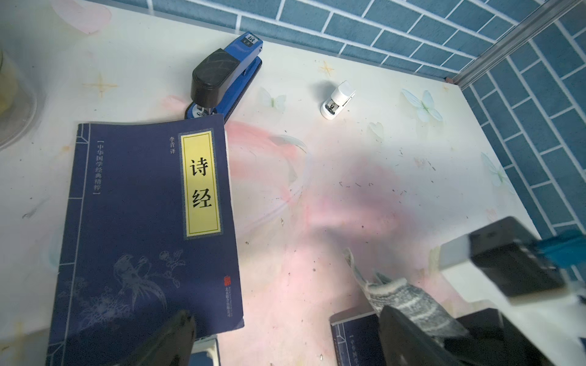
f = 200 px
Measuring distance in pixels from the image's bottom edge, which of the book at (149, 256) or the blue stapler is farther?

The blue stapler.

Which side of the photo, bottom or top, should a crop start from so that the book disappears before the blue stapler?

Bottom.

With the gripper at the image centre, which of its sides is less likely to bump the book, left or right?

Right.

